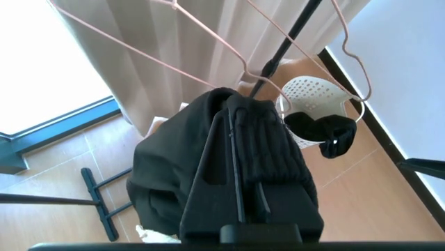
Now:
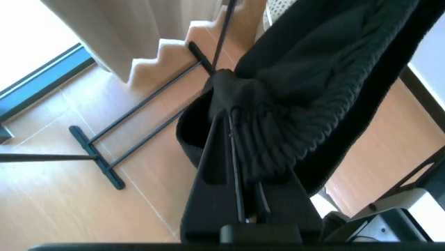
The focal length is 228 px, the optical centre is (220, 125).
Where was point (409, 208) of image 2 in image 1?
out of view
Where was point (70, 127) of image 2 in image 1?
[82, 169]
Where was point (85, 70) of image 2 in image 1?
[111, 119]
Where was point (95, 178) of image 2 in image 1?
[92, 224]
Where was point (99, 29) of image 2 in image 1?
[135, 94]
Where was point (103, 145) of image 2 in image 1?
[108, 192]
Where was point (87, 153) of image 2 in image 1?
[90, 198]
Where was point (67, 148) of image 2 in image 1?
[73, 189]
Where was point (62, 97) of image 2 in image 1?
[84, 139]
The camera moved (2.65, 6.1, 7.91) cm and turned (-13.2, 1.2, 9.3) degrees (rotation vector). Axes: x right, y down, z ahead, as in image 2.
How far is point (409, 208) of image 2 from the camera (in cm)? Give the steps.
Same point in image 1: out of view, so can't triangulate
Depth by eye ≈ 36.4 cm
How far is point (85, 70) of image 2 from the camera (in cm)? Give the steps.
Same point in image 1: (111, 119)
Lens distortion: small
Without the rotation = (111, 119) rotated by (13.2, -1.2, -9.3) degrees = (98, 84)
Disparity in y = 84 − 70 = 14 px
Pixels from centre = 84 − 125 = -41 px
Depth = (focal length × move down − pixels from centre × move ahead) ÷ disparity = (228 × 6.1 − (-41) × 7.91) ÷ 14 = (1390.8 − (-324.31)) ÷ 14 = 1715.11 ÷ 14 = 122.5 cm
